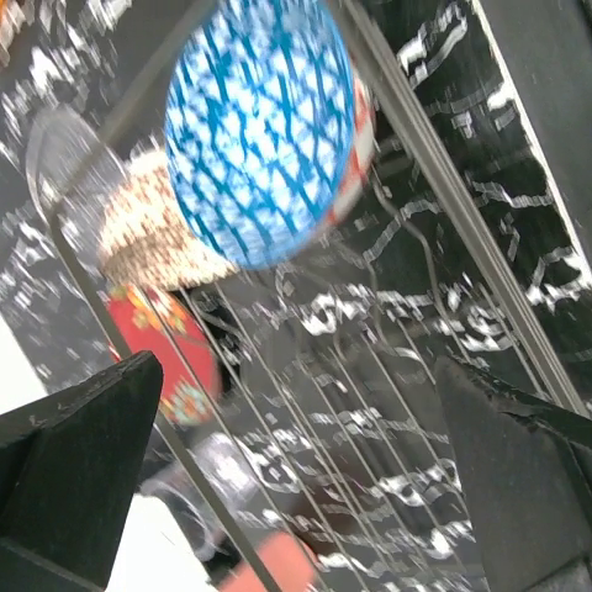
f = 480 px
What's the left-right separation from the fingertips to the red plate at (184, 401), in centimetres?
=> 12.5 cm to the left
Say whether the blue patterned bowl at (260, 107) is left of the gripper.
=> yes
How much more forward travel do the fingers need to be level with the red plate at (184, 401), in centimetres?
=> 16.1 cm
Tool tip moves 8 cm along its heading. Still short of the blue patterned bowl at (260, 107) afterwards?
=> yes
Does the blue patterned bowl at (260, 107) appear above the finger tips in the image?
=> yes
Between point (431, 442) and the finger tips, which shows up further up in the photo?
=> the finger tips
